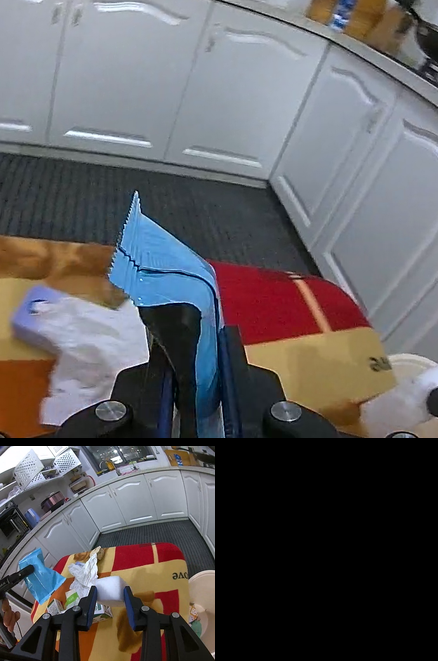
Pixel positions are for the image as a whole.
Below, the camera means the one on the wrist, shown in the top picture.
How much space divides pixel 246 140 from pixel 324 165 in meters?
0.359

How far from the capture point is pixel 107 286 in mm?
336

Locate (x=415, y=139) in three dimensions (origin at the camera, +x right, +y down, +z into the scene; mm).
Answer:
(523, -215, 932)

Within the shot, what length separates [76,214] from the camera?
118.1cm

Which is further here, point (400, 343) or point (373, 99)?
point (373, 99)

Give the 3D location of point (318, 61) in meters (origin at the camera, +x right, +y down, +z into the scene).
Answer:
(0.379, -0.595, 1.362)

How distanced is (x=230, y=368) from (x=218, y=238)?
1.231 meters

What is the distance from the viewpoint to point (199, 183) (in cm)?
156.5

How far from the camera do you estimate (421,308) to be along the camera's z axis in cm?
85.2

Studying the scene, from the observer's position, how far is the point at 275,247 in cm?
138.9

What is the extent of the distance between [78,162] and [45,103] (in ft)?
0.891

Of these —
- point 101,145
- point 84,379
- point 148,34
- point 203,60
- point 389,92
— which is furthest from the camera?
point 101,145

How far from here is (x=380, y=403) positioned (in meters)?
0.194

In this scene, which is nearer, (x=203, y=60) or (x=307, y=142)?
(x=203, y=60)

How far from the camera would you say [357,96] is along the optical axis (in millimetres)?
1163

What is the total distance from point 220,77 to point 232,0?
0.936 feet

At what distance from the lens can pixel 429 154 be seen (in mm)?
881
